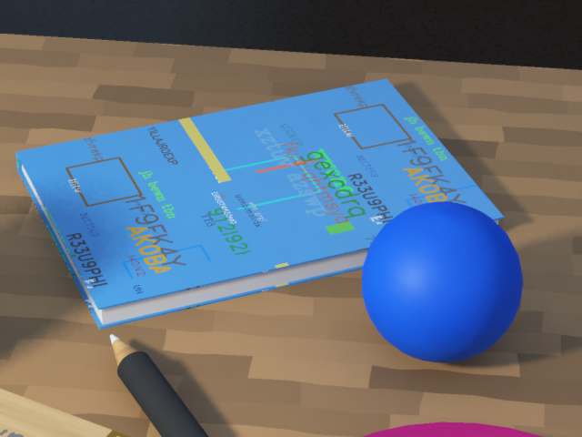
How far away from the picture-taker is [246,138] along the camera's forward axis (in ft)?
3.349

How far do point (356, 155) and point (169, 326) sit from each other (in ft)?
0.512

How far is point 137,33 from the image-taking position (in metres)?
3.009

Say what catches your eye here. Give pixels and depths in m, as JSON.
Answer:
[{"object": "ball", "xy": [442, 281], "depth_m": 0.846}]

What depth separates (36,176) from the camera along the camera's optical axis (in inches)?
38.97

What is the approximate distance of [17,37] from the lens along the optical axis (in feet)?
3.700

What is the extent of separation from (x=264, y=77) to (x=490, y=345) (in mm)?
279

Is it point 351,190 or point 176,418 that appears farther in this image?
point 351,190

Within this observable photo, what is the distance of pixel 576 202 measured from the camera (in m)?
0.998

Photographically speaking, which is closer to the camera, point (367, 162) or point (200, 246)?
point (200, 246)

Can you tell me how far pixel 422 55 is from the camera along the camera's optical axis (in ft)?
9.721

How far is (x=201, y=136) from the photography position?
102.2 cm

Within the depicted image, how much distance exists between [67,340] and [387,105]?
242mm

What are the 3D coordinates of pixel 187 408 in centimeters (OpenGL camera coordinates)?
(-4.4, -8.1, -84.4)

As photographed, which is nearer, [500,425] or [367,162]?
[500,425]

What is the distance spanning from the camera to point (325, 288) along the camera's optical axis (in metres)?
0.936

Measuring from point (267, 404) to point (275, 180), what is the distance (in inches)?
6.24

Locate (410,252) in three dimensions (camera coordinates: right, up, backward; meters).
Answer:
(0.051, -0.015, -0.852)
